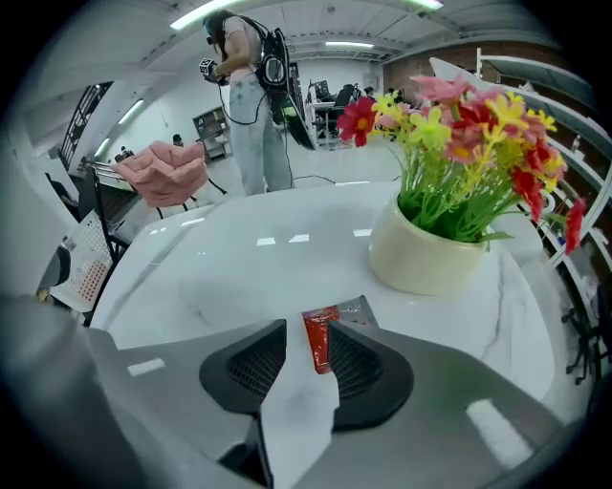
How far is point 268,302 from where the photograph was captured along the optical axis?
0.525 feet

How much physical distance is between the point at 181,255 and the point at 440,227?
384 millimetres

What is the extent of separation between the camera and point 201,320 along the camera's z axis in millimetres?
150

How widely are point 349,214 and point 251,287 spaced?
0.633 ft

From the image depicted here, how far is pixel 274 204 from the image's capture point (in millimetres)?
289

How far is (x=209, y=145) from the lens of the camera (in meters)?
2.828

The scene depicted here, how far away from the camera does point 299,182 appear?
1.321 m

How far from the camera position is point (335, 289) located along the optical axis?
0.160 meters

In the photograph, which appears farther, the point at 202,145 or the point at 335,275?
the point at 202,145

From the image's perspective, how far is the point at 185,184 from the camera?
912 millimetres

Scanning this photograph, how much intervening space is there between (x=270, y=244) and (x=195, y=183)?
1336mm

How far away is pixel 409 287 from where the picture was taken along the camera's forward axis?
0.435ft

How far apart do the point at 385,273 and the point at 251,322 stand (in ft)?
0.516

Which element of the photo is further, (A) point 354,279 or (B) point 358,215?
(B) point 358,215

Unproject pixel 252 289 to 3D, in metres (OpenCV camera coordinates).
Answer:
(-0.067, 0.051, 0.173)

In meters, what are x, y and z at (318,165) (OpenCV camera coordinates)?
(0.148, -0.997, 1.576)

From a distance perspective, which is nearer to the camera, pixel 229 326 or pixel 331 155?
pixel 229 326
